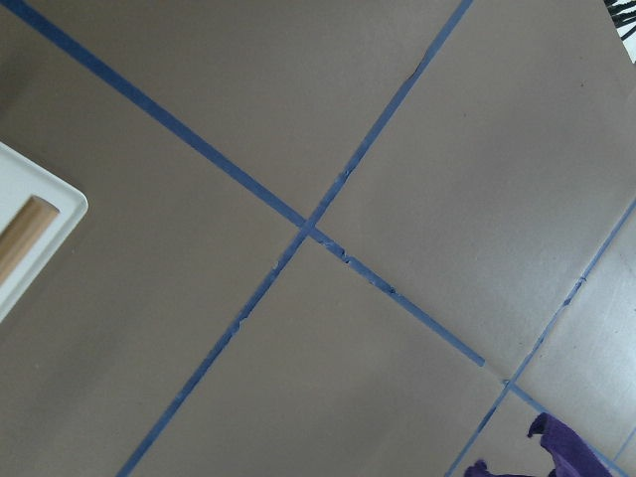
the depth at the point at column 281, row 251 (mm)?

412 mm

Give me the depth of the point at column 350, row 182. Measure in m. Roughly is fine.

0.42 m

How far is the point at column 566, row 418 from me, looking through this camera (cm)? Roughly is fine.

72 cm

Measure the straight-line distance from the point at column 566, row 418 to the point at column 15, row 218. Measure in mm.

779 mm

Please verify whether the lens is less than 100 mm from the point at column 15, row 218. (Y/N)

N

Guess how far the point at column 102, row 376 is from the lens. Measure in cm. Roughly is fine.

37 cm

